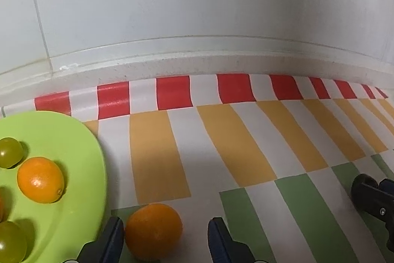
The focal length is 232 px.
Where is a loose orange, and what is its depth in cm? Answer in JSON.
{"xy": [154, 231], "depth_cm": 11.7}
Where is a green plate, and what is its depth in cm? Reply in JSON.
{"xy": [78, 149], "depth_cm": 17.1}
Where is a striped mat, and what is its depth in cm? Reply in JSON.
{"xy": [243, 142], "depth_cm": 19.7}
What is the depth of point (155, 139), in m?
0.202
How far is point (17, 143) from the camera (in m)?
0.173
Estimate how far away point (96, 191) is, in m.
0.143
